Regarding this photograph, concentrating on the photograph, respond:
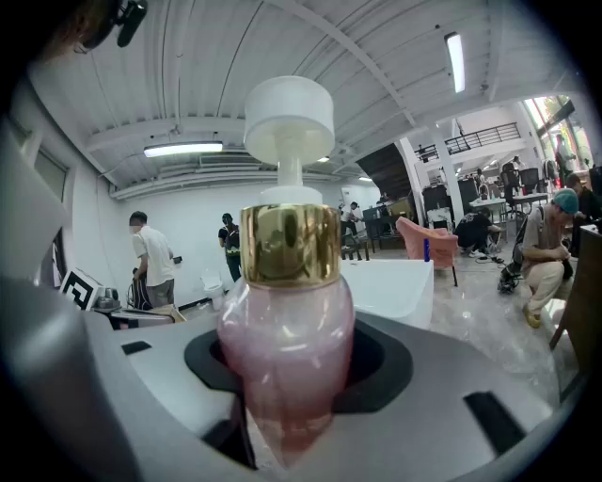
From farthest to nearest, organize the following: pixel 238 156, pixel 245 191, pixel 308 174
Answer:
pixel 308 174 → pixel 245 191 → pixel 238 156

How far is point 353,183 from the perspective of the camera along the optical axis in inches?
238.56

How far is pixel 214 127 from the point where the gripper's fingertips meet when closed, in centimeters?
260.4

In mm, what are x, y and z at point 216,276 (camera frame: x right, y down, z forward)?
(-1683, 760, 2543)

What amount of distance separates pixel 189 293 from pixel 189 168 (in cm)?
257.2

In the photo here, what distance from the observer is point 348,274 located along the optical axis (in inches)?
45.80

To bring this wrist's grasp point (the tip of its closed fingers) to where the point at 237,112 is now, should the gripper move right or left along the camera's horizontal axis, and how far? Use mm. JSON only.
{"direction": "left", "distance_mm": 942}

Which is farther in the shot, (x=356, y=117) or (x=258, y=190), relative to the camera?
(x=258, y=190)

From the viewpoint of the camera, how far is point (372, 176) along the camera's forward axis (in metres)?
4.258

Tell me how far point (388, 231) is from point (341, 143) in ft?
8.337

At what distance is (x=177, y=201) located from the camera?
2504mm

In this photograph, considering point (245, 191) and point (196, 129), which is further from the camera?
point (245, 191)

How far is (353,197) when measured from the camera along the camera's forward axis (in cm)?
581.1

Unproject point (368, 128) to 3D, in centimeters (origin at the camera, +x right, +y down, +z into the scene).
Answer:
(135.0, -221.5, 230.1)

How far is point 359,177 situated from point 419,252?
4.767m

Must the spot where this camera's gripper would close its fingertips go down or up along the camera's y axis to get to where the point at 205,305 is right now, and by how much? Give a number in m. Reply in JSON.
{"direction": "down", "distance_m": 1.342}

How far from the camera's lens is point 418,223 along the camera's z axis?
3.005m

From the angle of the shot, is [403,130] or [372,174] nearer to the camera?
[403,130]

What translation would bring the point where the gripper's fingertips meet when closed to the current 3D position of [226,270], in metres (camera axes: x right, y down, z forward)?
(-1.704, 0.688, 2.877)

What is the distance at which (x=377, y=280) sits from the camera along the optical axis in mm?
898

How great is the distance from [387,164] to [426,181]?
1.303 m

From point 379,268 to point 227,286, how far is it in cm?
309.9

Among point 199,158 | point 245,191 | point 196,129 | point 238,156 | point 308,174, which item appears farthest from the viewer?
point 308,174

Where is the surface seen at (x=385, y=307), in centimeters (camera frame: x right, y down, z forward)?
(40.2, 33.3, 58.7)

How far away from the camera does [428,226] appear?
116.25 inches

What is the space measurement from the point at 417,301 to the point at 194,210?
3.778m

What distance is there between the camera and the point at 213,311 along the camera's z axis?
222.6 centimetres
